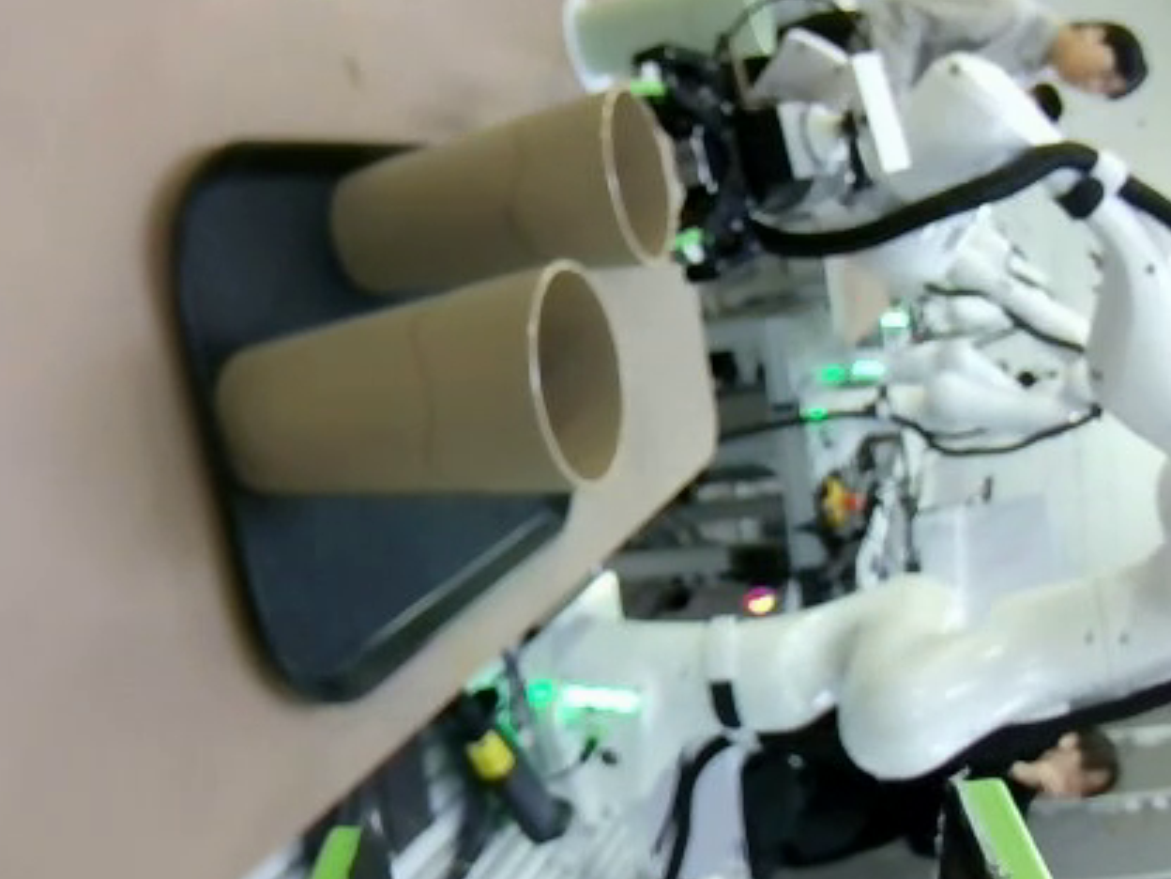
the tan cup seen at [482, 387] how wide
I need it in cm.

I'd estimate 7.1 cm.

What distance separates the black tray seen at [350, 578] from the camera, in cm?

Maybe 49.5 cm.

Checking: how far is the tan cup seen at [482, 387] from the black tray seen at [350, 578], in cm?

It's about 18.6 cm.

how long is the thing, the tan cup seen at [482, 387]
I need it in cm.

16.7 cm end to end.

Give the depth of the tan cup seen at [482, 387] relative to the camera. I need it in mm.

Roughly 351 mm.

